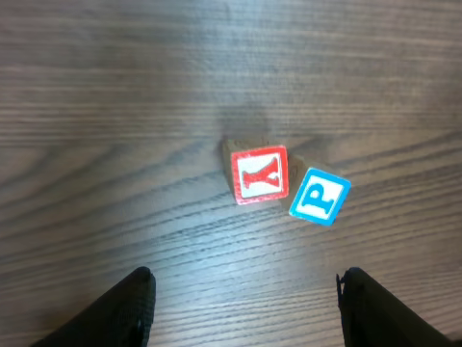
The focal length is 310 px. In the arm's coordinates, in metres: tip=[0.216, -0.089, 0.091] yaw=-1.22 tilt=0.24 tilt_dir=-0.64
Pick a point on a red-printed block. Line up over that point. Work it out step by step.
Red-printed block: pixel (259, 165)
Spot straight below the gripper: (208, 175)
Gap right in the picture ≈ 0.024 m
Gap up in the picture ≈ 0.015 m
Picture right, in the arm's axes = (cos(yaw), sin(yaw)) = (cos(-1.22), sin(-1.22)) = (0.344, -0.939)
Picture up, in the arm's axes = (-sin(yaw), cos(yaw)) = (0.939, 0.344)
Move = gap right · picture right + gap up · picture up = 0.024 · (0.344, -0.939) + 0.015 · (0.939, 0.344) = (0.022, -0.017) m
New position = tip + move = (0.216, -0.089) + (0.022, -0.017) = (0.238, -0.106) m
Length of the move = √(0.022² + (-0.017)²) = 0.028 m
Already lined up (within 0.02 m)? 0.028 ≥ 0.02, so no
